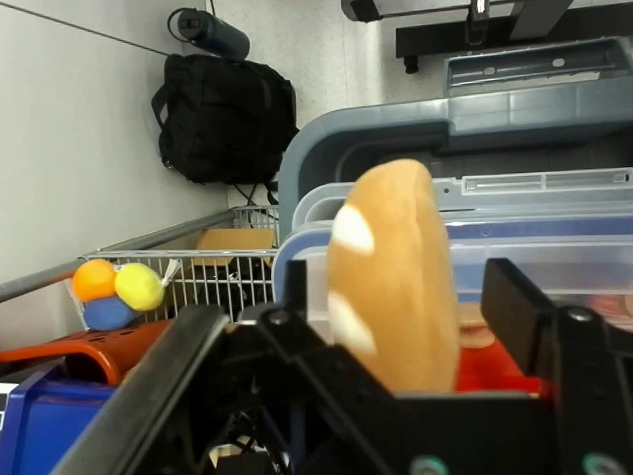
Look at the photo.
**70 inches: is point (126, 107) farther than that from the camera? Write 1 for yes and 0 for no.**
0

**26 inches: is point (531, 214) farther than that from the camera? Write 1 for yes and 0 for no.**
0

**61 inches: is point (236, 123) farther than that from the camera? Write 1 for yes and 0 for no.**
0

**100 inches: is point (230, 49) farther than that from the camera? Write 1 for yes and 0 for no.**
0

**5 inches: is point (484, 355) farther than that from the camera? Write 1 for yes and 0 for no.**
1

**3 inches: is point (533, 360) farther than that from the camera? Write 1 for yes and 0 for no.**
1

